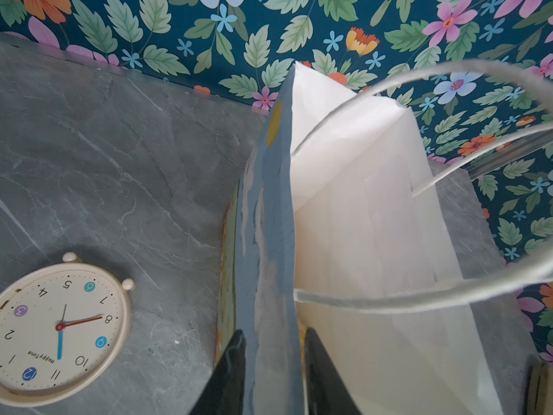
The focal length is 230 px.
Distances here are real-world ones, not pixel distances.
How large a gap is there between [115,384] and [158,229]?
0.177 m

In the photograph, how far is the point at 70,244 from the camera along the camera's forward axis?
0.294m

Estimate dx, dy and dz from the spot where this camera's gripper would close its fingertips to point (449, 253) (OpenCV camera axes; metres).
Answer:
(0.109, -0.025, 0.050)

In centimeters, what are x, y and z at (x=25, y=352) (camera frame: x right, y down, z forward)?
(-24.9, 13.4, 22.6)

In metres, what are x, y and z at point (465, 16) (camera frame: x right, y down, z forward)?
(0.310, -0.293, 0.382)

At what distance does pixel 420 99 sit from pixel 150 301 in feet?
2.089

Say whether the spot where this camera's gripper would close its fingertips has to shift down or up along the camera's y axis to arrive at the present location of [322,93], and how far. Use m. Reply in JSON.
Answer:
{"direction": "up", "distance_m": 0.129}

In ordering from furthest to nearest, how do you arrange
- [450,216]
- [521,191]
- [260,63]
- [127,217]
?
[521,191] → [450,216] → [260,63] → [127,217]

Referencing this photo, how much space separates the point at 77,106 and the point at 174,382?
1.321ft

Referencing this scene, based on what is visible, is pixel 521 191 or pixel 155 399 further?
pixel 521 191

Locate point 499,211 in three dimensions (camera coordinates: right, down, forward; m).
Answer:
(0.673, 0.011, 0.696)

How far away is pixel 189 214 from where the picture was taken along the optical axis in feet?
1.191

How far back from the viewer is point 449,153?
2.265 ft

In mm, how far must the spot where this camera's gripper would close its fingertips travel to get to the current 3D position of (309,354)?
20

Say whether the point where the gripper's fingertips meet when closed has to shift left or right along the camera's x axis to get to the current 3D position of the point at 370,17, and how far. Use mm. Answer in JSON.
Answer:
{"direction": "right", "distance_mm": 155}

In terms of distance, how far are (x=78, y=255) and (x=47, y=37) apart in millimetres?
359

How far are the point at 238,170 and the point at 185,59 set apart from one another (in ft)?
0.700

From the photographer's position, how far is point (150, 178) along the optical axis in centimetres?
36.1

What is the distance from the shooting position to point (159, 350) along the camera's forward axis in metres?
0.288

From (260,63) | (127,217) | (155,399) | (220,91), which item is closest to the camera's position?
(155,399)

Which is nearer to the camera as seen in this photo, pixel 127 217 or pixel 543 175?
pixel 127 217

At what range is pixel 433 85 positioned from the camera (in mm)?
494

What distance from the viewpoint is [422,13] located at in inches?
14.86

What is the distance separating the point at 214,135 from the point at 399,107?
33.4cm

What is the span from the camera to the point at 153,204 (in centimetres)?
34.9

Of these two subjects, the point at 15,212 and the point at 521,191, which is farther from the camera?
the point at 521,191

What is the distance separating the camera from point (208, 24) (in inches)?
14.95
